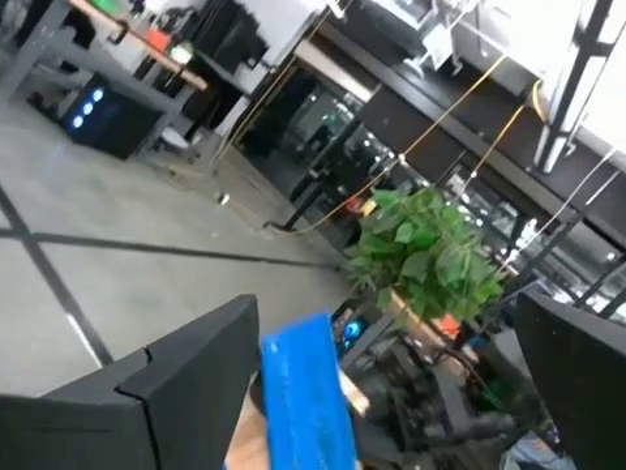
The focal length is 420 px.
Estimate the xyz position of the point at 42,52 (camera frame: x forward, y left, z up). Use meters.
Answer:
(3.015, 1.827, 1.234)

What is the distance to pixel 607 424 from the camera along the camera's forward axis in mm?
70

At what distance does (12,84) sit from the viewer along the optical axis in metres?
3.010

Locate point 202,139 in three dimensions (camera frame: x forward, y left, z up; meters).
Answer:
(4.935, 1.242, 1.091)

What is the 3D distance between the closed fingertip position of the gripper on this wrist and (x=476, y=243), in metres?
0.503

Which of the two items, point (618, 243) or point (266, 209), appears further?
point (266, 209)

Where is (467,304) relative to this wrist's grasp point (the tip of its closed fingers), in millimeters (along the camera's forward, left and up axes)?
(451, -192, -75)

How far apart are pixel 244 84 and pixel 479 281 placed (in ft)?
15.022

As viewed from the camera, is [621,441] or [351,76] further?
[351,76]

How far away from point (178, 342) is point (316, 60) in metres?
5.422

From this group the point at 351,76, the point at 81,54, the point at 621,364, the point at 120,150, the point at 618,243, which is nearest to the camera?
the point at 621,364

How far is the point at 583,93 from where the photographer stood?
97.19 inches

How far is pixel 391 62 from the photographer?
486.6 centimetres

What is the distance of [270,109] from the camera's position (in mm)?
5236

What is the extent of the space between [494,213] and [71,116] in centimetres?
394.9

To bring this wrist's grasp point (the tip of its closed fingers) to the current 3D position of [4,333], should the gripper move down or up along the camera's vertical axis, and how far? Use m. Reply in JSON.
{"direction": "down", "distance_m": 0.319}

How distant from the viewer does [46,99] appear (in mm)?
3343

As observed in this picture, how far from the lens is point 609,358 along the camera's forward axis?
0.069 m

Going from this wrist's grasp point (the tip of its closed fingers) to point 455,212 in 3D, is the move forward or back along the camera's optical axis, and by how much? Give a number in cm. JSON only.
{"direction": "forward", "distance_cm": 44.7}

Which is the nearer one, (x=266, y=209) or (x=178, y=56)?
(x=178, y=56)

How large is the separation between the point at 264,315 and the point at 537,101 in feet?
12.056

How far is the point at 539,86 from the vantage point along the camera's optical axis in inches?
169.64

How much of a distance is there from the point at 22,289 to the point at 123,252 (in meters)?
0.721

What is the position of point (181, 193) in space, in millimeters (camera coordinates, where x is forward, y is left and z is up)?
(3794, 1133, 358)

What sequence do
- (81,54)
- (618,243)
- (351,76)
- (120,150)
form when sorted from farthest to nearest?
(351,76) → (618,243) → (120,150) → (81,54)

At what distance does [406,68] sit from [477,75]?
809mm

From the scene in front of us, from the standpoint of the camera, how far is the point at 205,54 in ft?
13.953
